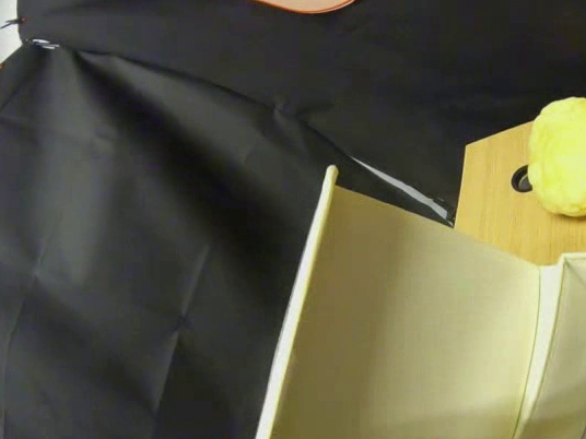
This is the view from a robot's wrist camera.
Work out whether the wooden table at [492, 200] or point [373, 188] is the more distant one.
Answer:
point [373, 188]
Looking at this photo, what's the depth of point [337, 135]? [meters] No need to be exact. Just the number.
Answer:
0.94
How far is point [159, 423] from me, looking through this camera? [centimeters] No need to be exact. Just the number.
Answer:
62
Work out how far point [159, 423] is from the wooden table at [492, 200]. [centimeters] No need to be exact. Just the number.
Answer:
83
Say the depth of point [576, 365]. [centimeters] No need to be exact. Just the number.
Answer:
18
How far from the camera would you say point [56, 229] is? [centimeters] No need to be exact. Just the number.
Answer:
71
